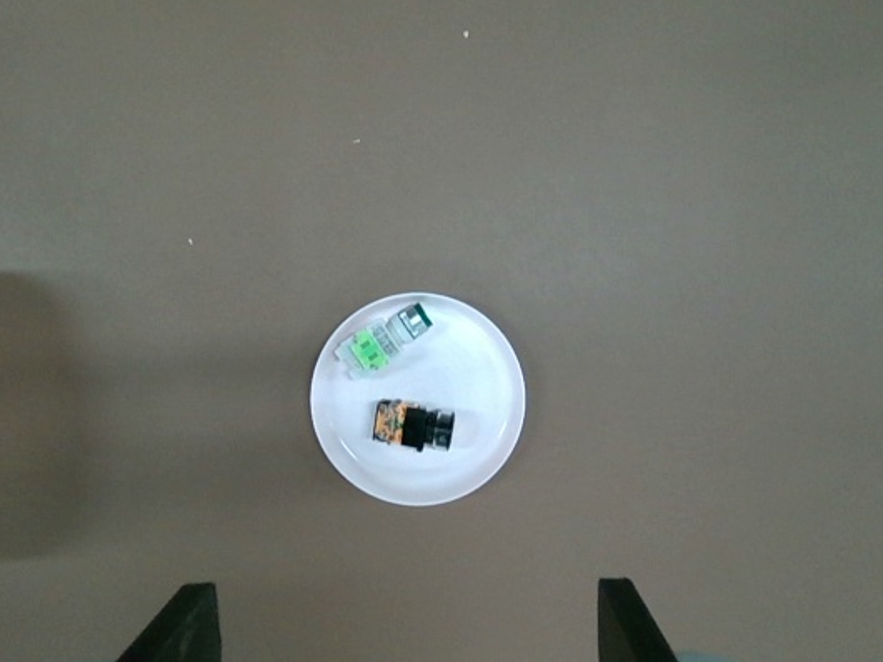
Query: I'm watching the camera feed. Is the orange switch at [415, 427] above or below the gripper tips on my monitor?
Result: Above
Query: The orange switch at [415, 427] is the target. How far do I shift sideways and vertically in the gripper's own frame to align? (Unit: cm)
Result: Left: 1.5cm; down: 4.3cm
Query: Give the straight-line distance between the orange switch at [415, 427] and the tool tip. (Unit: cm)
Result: ~38.1cm
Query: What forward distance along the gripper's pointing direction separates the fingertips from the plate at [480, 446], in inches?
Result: ~15.8in
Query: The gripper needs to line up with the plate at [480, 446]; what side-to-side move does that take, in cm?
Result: Right: 4.1cm
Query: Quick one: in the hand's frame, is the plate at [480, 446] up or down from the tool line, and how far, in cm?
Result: Down: 6.5cm
